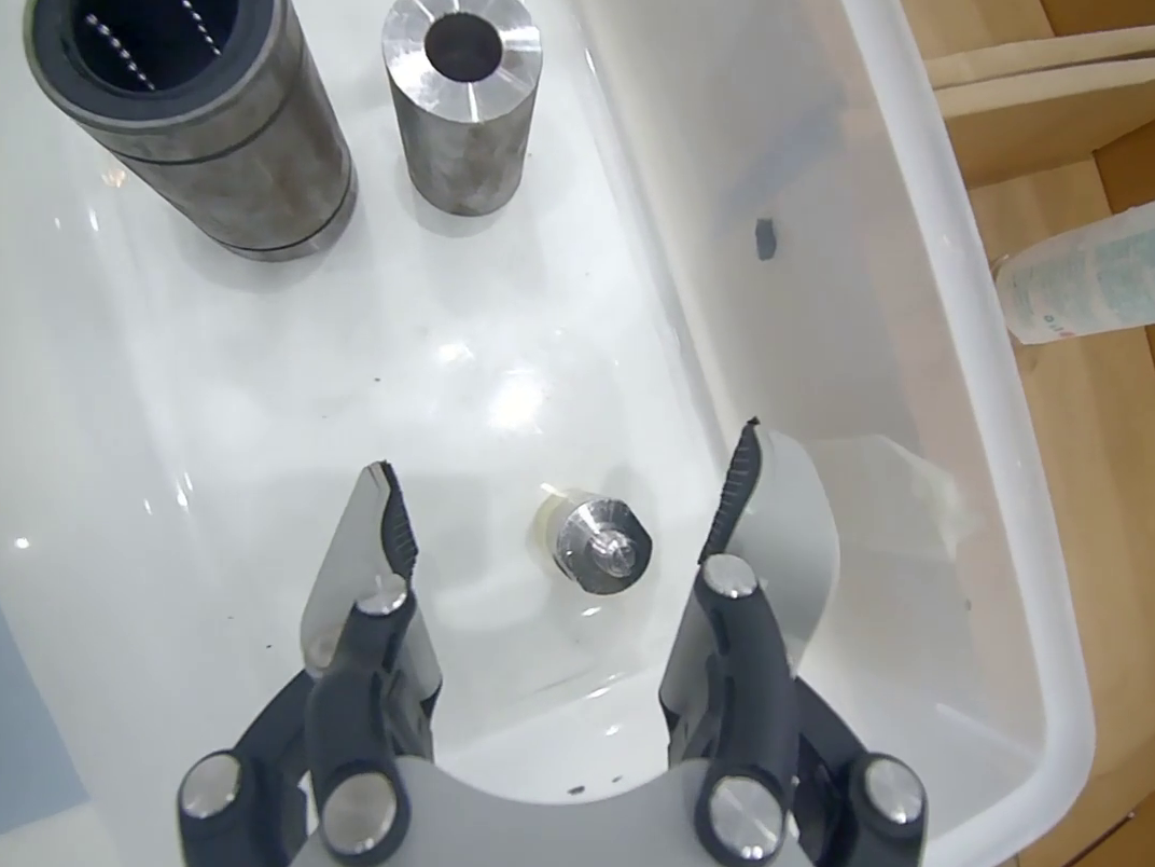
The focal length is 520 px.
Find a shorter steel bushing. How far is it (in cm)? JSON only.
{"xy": [459, 113], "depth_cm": 12.1}
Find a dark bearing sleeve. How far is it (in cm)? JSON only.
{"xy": [192, 96], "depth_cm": 9.3}
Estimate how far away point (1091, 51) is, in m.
0.137
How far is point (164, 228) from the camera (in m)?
0.156
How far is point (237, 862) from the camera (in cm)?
6.1
